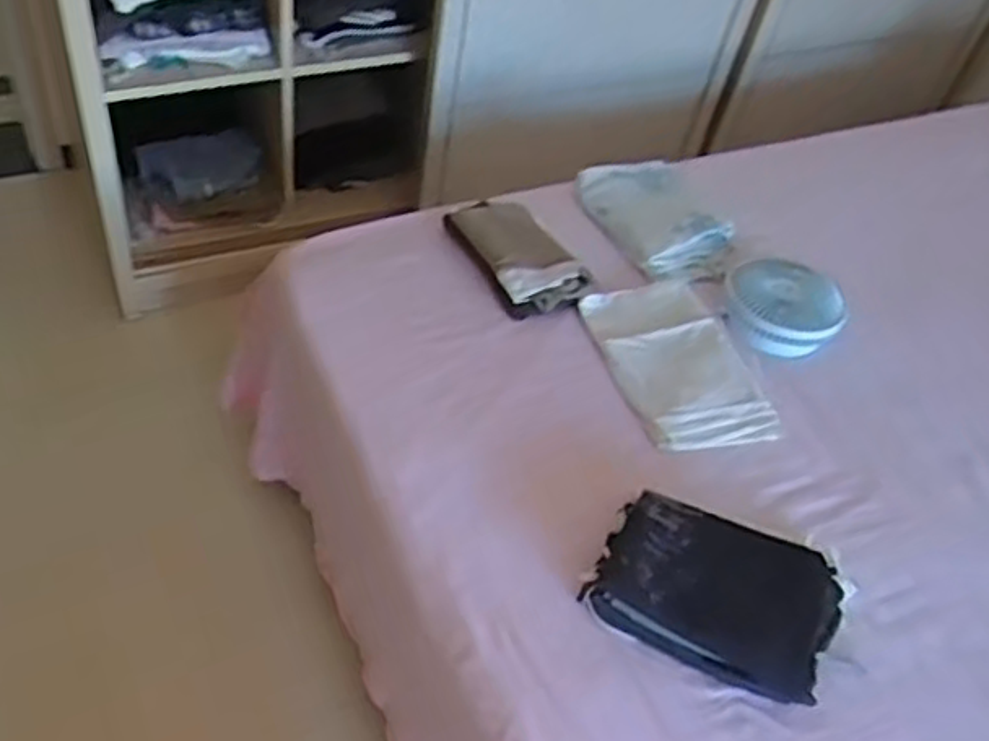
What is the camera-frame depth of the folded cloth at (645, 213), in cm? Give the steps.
Opposite edges: (600, 165), (711, 277)
Real size across the line of sight: about 26.7 cm
Apparent size = sqrt((711 - 600)^2 + (277 - 165)^2) = 158 px
Focal length: about 920 px
Depth = focal length * real size / apparent size = 920 * 26.7 / 158 = 155.5 cm
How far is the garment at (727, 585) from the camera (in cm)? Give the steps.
Opposite edges: (597, 560), (831, 644)
Real size across the line of sight: about 29.7 cm
Apparent size = sqrt((831 - 597)^2 + (644 - 560)^2) = 249 px
Depth = focal length * real size / apparent size = 920 * 29.7 / 249 = 109.7 cm
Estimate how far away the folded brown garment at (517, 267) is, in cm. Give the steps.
Opposite edges: (480, 201), (559, 309)
Real size across the line of sight: about 21.4 cm
Apparent size = sqrt((559 - 480)^2 + (309 - 201)^2) = 134 px
Depth = focal length * real size / apparent size = 920 * 21.4 / 134 = 146.9 cm
